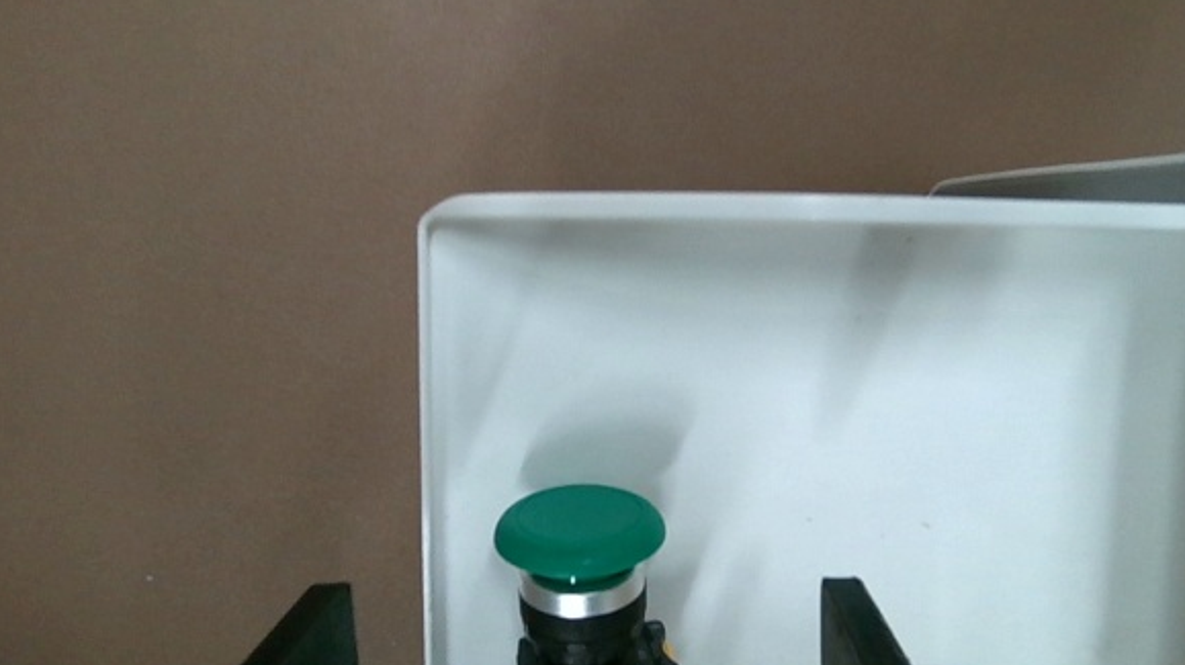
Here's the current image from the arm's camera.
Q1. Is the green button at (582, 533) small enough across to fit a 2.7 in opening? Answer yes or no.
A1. Yes

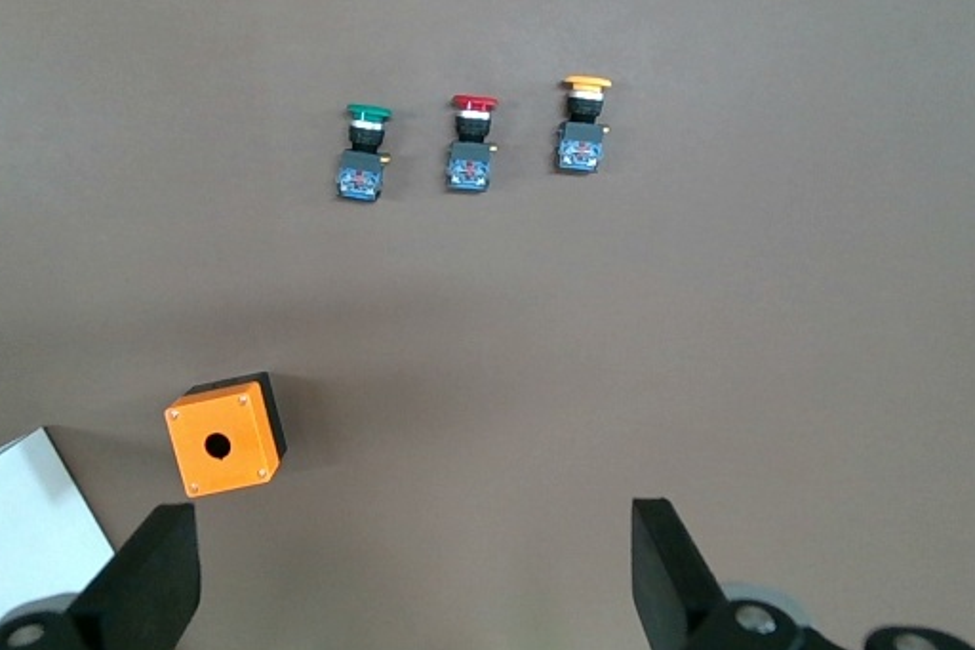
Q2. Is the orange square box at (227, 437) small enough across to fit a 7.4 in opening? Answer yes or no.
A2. Yes

